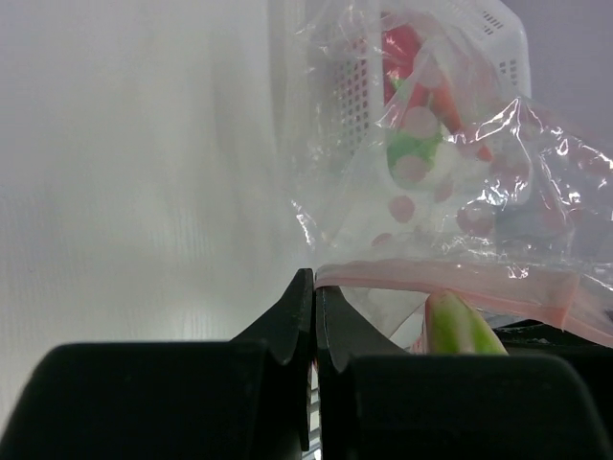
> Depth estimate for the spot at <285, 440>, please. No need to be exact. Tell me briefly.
65 mm or so.
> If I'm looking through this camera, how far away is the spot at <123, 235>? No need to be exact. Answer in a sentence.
Its depth is about 291 mm.
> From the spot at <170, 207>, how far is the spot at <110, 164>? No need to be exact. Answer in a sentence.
My estimate is 56 mm.
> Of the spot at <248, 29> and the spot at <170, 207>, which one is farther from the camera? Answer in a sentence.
The spot at <248, 29> is the farther one.
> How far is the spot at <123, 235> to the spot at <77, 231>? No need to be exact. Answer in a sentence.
I get 31 mm.
